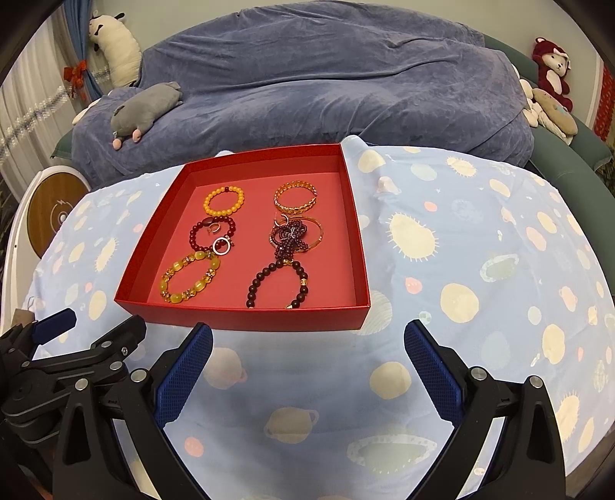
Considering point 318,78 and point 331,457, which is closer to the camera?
point 331,457

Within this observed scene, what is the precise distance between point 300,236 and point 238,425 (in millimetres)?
198

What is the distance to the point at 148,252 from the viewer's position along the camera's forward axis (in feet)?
0.78

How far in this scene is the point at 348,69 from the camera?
84.0cm

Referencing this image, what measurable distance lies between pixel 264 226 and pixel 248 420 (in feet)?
0.69

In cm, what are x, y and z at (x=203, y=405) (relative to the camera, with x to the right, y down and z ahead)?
(-9.1, 12.8, 16.4)

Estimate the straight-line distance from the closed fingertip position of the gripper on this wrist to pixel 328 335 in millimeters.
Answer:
76

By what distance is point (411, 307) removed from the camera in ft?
0.67

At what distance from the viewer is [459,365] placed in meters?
0.07

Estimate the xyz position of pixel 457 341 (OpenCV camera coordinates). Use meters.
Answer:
(0.138, 0.077, 0.180)

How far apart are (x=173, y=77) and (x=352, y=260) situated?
1.50m

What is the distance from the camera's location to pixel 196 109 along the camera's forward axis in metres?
0.81

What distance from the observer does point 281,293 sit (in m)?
0.23

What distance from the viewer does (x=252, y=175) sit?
33.8 cm

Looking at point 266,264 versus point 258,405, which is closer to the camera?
point 258,405

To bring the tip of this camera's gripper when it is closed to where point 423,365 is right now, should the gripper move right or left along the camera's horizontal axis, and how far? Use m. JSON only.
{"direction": "right", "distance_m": 0.049}

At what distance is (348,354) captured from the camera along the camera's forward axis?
18.7 centimetres

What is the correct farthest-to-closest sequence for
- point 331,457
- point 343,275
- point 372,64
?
point 372,64, point 343,275, point 331,457

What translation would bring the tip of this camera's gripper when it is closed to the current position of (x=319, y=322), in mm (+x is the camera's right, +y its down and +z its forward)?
(7, 14, 53)

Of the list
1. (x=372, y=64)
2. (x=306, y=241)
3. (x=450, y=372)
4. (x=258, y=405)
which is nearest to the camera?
(x=450, y=372)

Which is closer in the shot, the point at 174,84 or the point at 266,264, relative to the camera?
the point at 266,264

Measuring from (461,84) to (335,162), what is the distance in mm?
998

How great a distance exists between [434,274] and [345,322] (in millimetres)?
116

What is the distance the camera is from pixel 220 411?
6.37 inches

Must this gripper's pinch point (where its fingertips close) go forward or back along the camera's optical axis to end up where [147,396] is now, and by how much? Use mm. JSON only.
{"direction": "back", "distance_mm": 71}

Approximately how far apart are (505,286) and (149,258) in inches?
16.41

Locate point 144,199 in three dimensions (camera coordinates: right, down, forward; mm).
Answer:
(-305, -111, 356)
